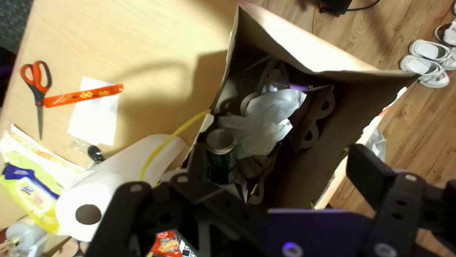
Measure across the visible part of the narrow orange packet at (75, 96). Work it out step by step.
Physical size ≈ 21.9 cm
Edge pixels: (43, 103), (123, 88)
Apparent size = sqrt((123 - 43)^2 + (103 - 88)^2) = 81 px
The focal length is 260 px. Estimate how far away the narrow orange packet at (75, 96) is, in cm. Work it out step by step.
Distance = focal length * physical size / apparent size = 260 * 21.9 / 81 = 70.3 cm
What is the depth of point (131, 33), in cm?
64.0
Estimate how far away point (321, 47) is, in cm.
62.5
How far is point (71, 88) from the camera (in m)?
0.674
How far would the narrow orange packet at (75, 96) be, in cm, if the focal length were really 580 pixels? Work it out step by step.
Distance = focal length * physical size / apparent size = 580 * 21.9 / 81 = 156.8 cm
